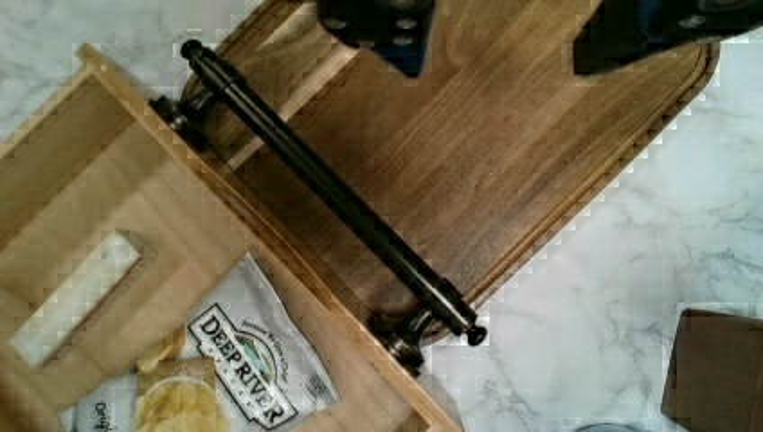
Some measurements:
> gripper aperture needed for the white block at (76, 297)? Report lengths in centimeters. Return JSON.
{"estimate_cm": 2.9}
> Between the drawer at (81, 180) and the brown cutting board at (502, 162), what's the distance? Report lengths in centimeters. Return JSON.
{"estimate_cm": 34.6}
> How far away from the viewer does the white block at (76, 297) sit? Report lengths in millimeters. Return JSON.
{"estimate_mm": 414}
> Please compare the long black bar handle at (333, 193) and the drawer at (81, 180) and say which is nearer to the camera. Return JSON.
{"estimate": "long black bar handle"}
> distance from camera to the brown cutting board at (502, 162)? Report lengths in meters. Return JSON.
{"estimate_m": 0.456}
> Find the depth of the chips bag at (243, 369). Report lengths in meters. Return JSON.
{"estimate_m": 0.403}
